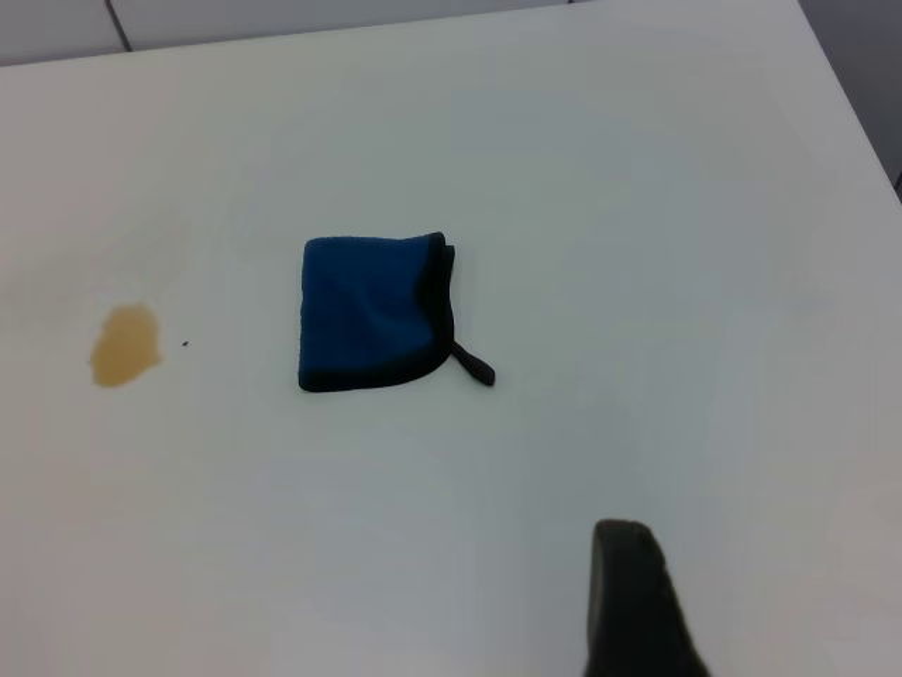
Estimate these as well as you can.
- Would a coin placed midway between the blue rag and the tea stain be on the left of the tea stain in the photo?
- no
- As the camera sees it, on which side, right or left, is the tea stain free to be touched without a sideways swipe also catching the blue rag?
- left
